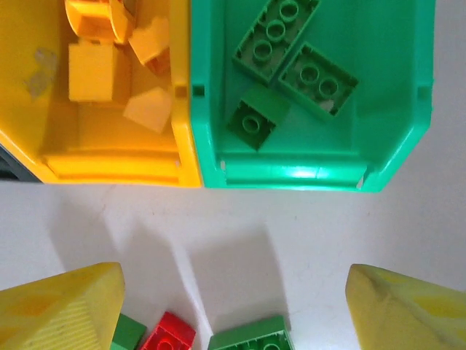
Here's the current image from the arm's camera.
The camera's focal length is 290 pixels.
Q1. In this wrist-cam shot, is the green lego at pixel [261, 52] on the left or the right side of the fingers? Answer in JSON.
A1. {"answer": "right"}

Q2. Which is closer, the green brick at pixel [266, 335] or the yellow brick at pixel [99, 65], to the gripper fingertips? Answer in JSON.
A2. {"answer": "green brick"}

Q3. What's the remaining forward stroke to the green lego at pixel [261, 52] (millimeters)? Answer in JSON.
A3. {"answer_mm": 150}

